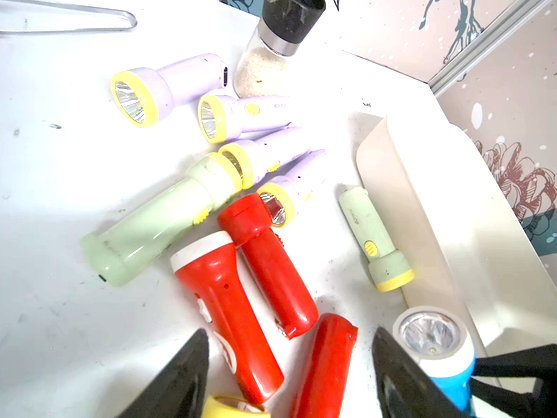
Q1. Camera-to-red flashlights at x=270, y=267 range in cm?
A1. 20.3

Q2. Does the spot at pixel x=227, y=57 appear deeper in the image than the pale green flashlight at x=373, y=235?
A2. yes

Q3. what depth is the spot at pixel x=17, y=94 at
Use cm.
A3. 20.3

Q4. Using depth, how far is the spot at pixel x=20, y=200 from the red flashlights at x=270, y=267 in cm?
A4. 18.9

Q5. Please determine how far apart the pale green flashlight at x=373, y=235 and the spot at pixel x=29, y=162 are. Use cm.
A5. 32.3

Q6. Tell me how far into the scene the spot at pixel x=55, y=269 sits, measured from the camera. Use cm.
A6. 17.2

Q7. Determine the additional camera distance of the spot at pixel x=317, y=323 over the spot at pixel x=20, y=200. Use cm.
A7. 5.9

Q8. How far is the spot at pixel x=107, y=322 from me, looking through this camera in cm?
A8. 17.2

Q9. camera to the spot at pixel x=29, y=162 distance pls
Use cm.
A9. 18.9

